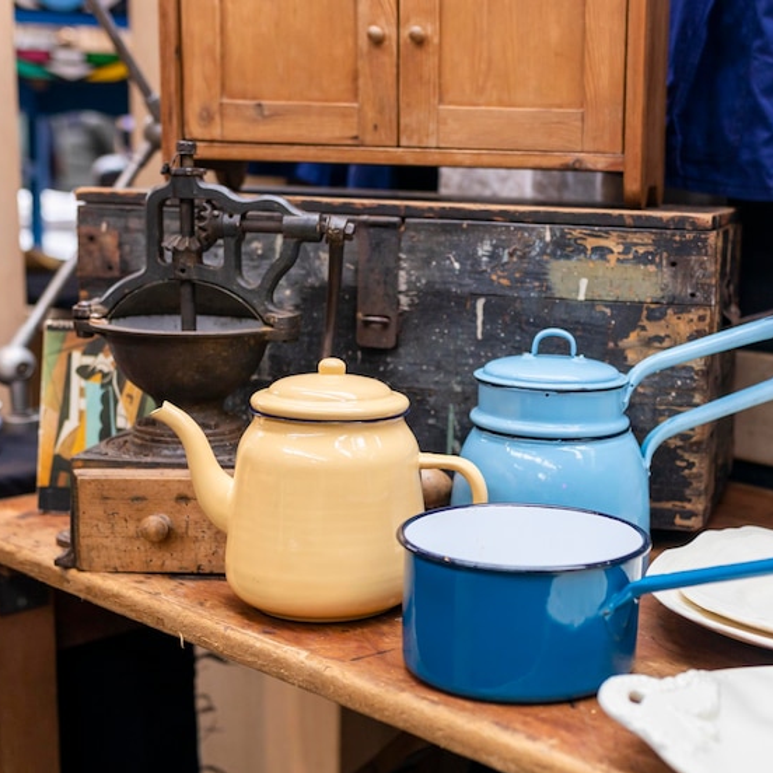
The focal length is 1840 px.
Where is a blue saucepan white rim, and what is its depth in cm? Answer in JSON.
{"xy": [521, 537], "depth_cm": 143.2}
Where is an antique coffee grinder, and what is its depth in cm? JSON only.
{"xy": [186, 364], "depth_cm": 161.6}
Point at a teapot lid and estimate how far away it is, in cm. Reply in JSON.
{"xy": [329, 397], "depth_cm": 144.4}
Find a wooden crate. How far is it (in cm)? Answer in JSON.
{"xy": [499, 307], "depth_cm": 174.7}
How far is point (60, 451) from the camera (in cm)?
181.5
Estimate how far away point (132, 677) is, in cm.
205.2
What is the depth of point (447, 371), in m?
1.774
